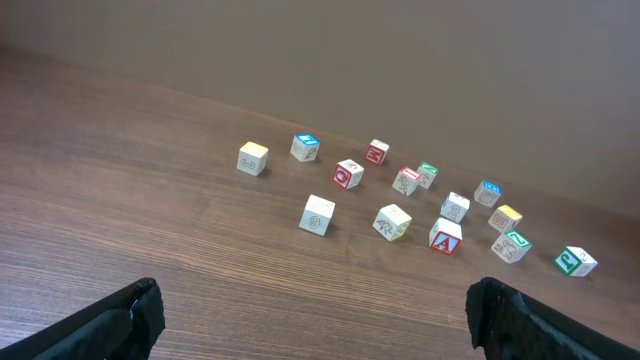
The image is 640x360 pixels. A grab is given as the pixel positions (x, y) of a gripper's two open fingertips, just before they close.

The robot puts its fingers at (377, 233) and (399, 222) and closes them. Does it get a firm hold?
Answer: Yes

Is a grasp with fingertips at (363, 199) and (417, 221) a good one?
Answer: No

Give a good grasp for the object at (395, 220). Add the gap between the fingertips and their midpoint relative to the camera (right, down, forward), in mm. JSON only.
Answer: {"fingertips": [[359, 211], [419, 243]], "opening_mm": 83, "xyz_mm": [85, 58, 406]}

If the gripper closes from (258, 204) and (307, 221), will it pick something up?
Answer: No

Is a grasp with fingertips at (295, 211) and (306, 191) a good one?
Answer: No

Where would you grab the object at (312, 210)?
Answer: [[294, 213], [336, 228]]

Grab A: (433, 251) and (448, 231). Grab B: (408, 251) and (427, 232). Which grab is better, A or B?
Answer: A

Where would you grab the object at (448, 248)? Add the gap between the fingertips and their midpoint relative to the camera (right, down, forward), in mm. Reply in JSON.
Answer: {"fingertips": [[421, 232], [460, 249]], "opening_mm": 53, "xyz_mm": [153, 76, 414]}

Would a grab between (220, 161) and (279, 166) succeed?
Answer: Yes

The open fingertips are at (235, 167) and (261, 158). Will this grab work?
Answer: Yes

